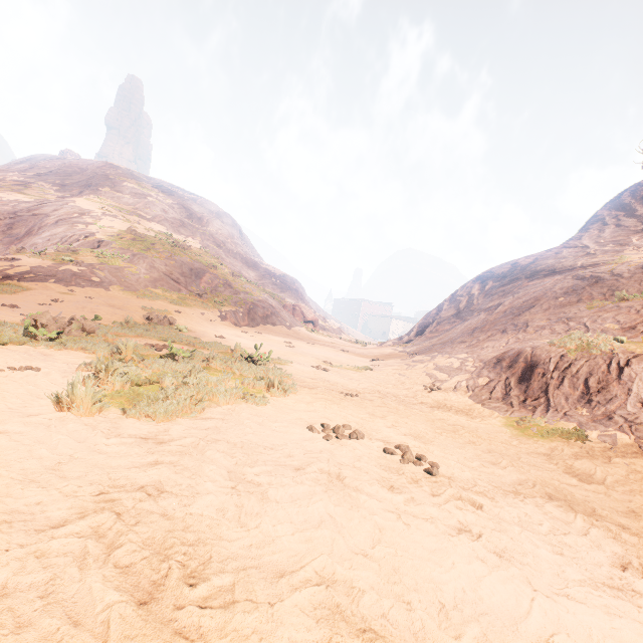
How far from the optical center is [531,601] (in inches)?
81.0

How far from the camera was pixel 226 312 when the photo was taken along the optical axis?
2305 centimetres

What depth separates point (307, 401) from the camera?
6.22 metres

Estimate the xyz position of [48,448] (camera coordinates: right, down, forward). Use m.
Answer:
(-2.34, 1.09, 2.76)

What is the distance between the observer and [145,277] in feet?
71.0

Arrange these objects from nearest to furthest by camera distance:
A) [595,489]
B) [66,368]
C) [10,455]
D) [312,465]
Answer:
1. [10,455]
2. [312,465]
3. [595,489]
4. [66,368]

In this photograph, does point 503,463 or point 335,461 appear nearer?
point 335,461

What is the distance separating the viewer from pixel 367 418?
18.8 feet

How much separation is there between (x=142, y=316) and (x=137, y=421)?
39.9 ft

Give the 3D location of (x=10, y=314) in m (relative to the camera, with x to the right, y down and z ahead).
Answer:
(-8.77, -0.18, 9.06)

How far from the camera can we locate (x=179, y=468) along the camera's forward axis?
9.37ft

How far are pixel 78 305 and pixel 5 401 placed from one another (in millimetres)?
12315

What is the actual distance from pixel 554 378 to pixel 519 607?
7252 millimetres

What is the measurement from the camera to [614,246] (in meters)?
24.2

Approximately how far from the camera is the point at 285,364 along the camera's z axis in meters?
10.5

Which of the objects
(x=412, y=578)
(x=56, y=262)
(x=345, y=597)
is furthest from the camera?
(x=56, y=262)

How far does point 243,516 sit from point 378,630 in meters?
1.12

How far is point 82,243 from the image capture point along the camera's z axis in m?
23.4

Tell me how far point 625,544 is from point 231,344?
39.8 ft

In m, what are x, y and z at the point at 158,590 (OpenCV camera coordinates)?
(-0.84, 1.38, 1.65)

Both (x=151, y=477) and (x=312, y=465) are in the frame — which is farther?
(x=312, y=465)

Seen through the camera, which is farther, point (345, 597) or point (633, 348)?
point (633, 348)

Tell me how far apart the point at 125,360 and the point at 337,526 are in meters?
5.67
